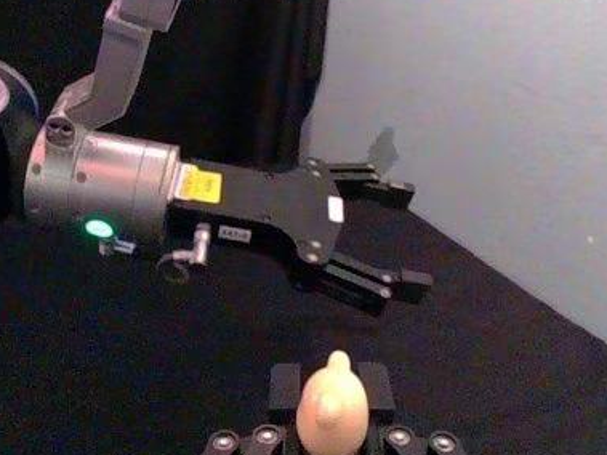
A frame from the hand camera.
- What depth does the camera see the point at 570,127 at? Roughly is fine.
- Roughly 0.56 m
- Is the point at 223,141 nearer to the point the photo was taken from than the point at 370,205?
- No
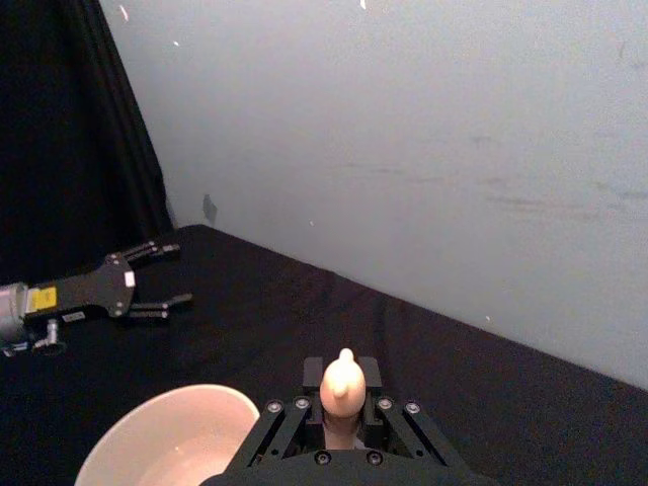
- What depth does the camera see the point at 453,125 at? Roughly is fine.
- Roughly 0.40 m
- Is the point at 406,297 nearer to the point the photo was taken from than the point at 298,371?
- No
